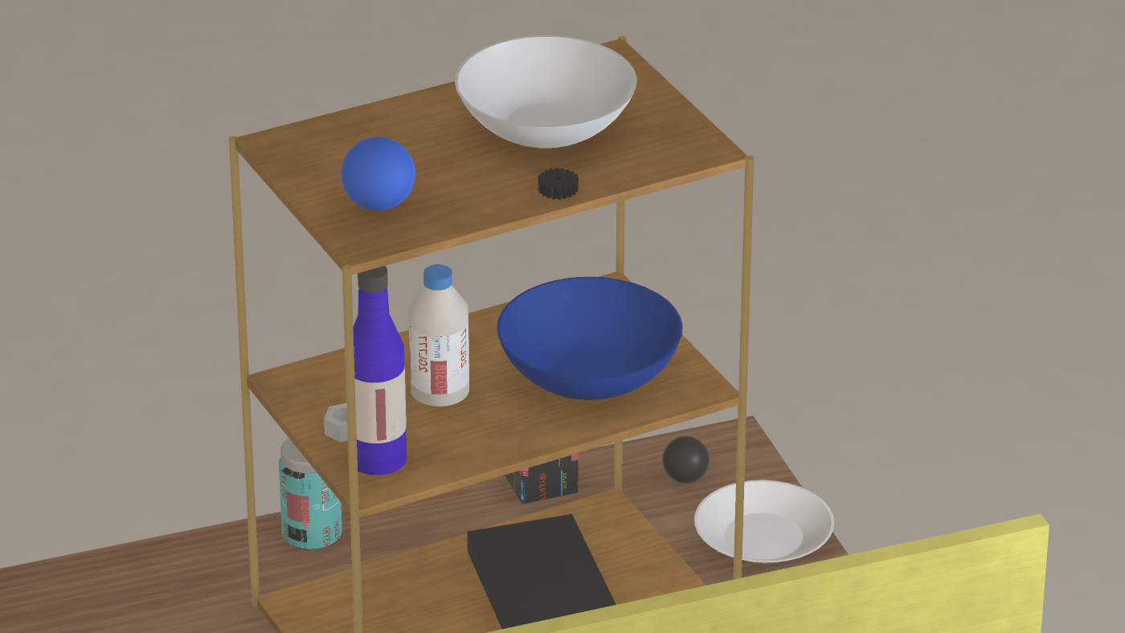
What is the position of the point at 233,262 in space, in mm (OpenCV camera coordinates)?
(-537, -88, 6946)

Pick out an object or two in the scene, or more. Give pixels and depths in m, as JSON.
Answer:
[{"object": "bottle", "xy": [378, 379], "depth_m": 4.311}]

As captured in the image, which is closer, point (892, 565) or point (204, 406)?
point (892, 565)

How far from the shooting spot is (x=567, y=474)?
4.851 meters

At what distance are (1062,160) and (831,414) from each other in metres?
0.873

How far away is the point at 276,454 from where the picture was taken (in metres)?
6.492

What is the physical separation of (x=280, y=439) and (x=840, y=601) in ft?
8.030

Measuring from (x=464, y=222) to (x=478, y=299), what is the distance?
8.609 feet

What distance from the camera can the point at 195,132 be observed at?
7290 millimetres

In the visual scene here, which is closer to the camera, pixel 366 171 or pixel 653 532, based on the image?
pixel 366 171

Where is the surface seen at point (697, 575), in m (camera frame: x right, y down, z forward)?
(0.149, 0.287, 4.724)

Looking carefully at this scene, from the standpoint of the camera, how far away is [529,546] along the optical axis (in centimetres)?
471.8

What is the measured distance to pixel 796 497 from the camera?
190.27 inches

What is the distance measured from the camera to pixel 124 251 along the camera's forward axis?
6.972 metres

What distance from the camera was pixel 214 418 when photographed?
21.559 feet

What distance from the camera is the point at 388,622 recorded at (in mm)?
4652

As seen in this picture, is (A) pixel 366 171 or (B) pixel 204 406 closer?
(A) pixel 366 171

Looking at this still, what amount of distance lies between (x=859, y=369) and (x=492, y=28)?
123.4cm
